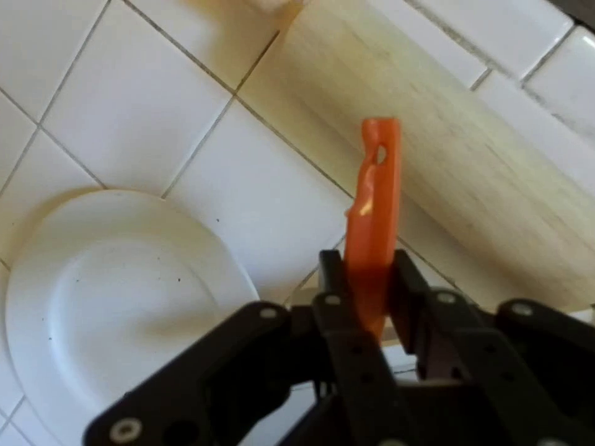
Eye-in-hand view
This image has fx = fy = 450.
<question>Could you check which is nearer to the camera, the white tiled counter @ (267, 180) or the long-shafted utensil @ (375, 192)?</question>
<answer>the long-shafted utensil</answer>
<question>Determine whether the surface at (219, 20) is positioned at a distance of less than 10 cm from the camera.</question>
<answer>no</answer>
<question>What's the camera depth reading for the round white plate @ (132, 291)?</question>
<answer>about 32.0 cm</answer>
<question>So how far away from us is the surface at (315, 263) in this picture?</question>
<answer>about 29.3 cm</answer>
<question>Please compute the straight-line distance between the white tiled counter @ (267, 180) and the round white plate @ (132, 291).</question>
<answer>about 12.7 cm</answer>
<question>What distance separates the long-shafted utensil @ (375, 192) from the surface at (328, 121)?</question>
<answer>about 9.3 cm</answer>
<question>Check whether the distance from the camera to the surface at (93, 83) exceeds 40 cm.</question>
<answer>no</answer>
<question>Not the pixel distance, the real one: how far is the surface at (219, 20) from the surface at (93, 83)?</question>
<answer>about 10.4 cm</answer>
